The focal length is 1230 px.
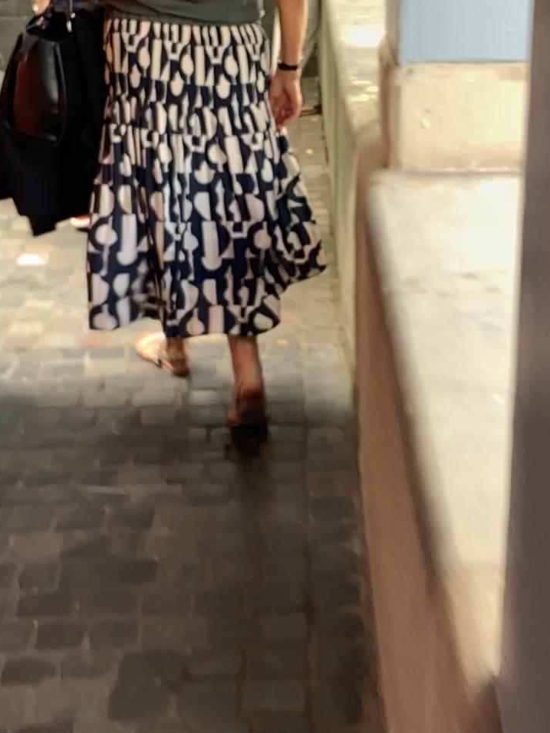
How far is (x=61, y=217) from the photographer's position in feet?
9.58

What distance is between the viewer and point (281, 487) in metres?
2.75

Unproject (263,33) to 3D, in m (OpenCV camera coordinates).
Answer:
(-0.03, -0.77, 2.78)

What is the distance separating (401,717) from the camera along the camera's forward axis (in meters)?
1.45

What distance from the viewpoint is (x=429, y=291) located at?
184 cm

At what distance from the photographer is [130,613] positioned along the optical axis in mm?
2342

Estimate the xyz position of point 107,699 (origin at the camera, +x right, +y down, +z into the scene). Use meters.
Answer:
(-0.28, 0.55, 2.14)

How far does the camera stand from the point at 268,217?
2808 mm

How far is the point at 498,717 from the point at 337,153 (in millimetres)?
2624

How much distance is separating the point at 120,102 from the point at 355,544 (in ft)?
3.62

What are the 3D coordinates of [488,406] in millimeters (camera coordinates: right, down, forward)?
(255, 48, 1481)

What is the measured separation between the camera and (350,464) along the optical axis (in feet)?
9.34

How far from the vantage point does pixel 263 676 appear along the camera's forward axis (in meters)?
2.18

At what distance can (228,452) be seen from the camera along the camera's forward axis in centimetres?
287
